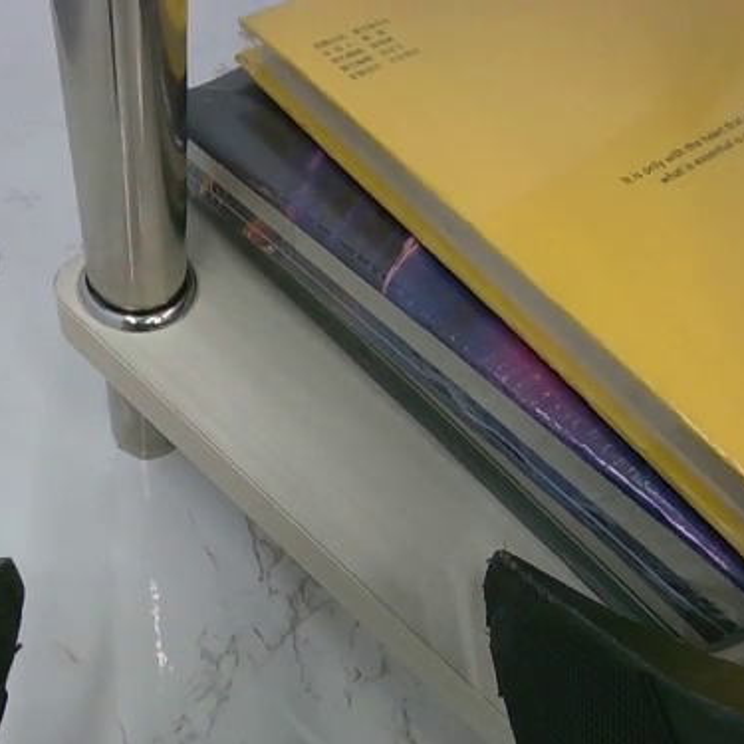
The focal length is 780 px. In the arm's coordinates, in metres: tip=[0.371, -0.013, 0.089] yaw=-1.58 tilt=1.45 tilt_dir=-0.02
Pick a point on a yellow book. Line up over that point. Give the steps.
Yellow book: pixel (647, 177)
Where the gripper would land: (232, 701)
Gap right in the picture ≈ 0.079 m
Gap up in the picture ≈ 0.074 m
Picture right, in the arm's axes = (cos(yaw), sin(yaw)) = (cos(-1.58), sin(-1.58)) = (-0.009, -1.000)
Picture up, in the arm's axes = (-sin(yaw), cos(yaw)) = (1.000, -0.009)
Move = gap right · picture right + gap up · picture up = 0.079 · (-0.009, -1.000) + 0.074 · (1.000, -0.009) = (0.073, -0.080) m
New position = tip + move = (0.371, -0.013) + (0.073, -0.080) = (0.444, -0.093) m
Length of the move = √(0.073² + (-0.080)²) = 0.108 m
Lined up before the move (within 0.02 m)? 0.108 ≥ 0.02, so no
